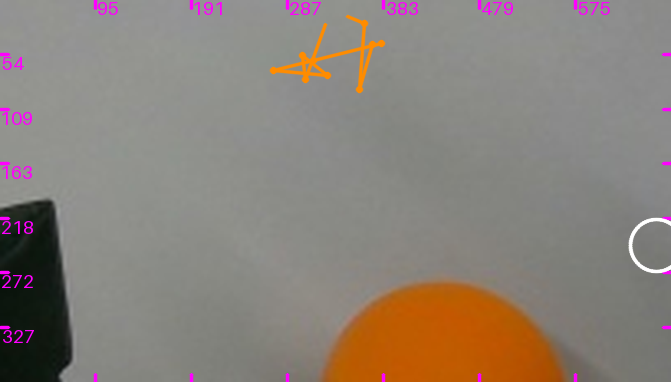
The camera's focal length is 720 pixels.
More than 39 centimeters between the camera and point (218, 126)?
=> No.
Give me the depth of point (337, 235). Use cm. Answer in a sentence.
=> Looking through the camera, point (337, 235) is about 15.5 centimeters away.
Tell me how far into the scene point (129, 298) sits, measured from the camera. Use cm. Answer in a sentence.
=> The camera sees point (129, 298) at a depth of 15.2 centimeters.
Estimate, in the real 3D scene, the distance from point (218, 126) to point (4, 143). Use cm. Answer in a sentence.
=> The actual distance between point (218, 126) and point (4, 143) is close to 5.2 centimeters.
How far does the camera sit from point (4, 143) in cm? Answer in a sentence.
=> As far as I can tell, point (4, 143) is 17.4 centimeters from the camera.
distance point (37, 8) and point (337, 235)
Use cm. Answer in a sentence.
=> Point (337, 235) lies at a distance from point (37, 8) of about 10.8 centimeters.
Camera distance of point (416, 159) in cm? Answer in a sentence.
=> The distance from the camera to point (416, 159) is 16.3 centimeters.
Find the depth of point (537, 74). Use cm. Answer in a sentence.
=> Measured from the camera, point (537, 74) is 17.2 centimeters away.
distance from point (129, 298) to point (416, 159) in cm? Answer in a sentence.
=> The 3D distance between point (129, 298) and point (416, 159) comes to 6.9 centimeters.
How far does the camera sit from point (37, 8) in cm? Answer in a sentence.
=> The z-distance from the camera to point (37, 8) is 19.5 centimeters.
